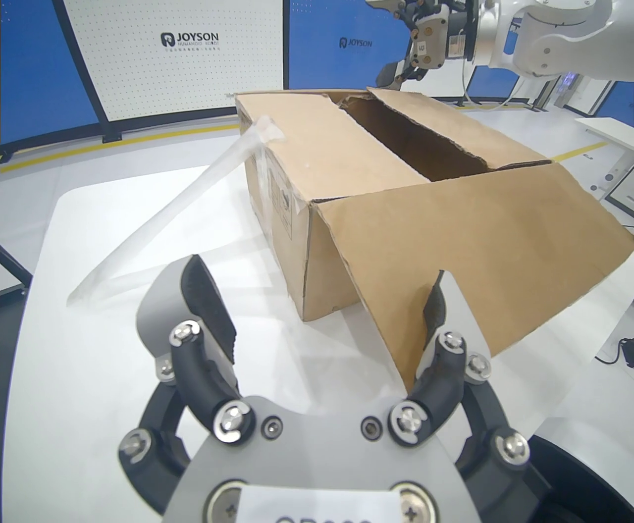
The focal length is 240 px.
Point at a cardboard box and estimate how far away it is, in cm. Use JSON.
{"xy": [370, 196], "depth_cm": 15.6}
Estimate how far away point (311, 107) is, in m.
0.268
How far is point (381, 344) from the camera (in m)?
0.265
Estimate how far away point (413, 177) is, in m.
0.194
